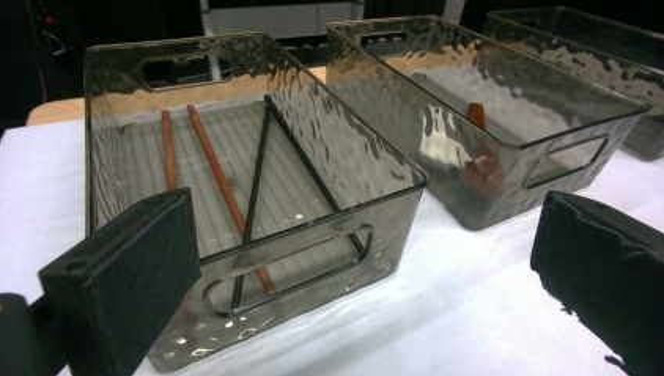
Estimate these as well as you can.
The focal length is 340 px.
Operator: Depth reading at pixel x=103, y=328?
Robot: Pixel x=103, y=328 sits about 55 millimeters away.
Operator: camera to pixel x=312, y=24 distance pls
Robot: Around 1705 millimeters.
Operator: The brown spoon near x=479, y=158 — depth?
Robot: 225 millimeters.
